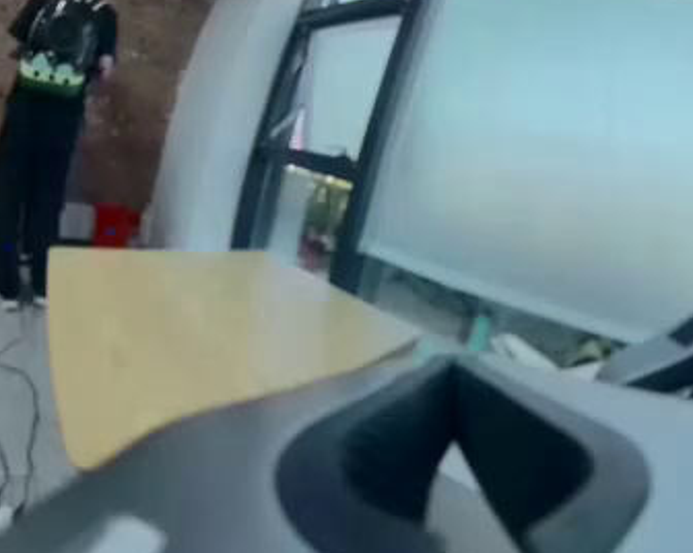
In this picture, how far from the camera is the surface at 322,91? Don't use digits.
sixty-five inches
What distance separates the surface at 650,48 from the camera? Don't use digits.
twenty inches
Depth check: is the surface at 628,133 in front of the surface at 229,83 from the camera's point of view? True or false?
true
hey which is further back, the surface at 562,1 or the surface at 508,7
the surface at 508,7
Along the viewing direction, how far away is the surface at 469,246? Don't use digits.
forty-two inches
how far is it the surface at 562,1 to the surface at 628,133
Don't use digits.
twenty-four inches
how far between the surface at 322,91 and the surface at 508,7
Don't use digits.
forty-five inches
Q: distance between the surface at 469,246 and the surface at 650,48? Don't use digits.
thirty-nine inches
